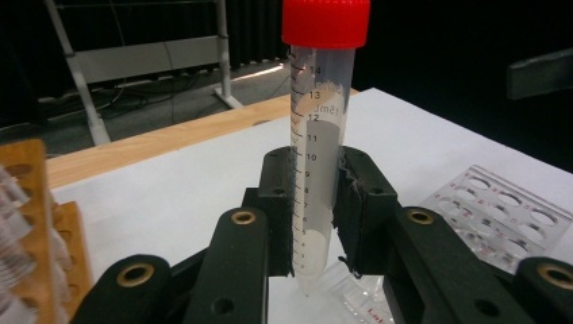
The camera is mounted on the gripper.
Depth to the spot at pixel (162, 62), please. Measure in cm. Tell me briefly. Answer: The camera is separated from the spot at pixel (162, 62) by 159.4 cm.
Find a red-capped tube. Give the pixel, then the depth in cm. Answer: (318, 154), 7.8 cm
